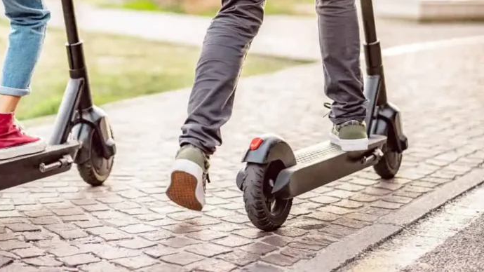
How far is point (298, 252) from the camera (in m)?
3.221
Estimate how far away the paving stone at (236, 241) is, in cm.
335.7
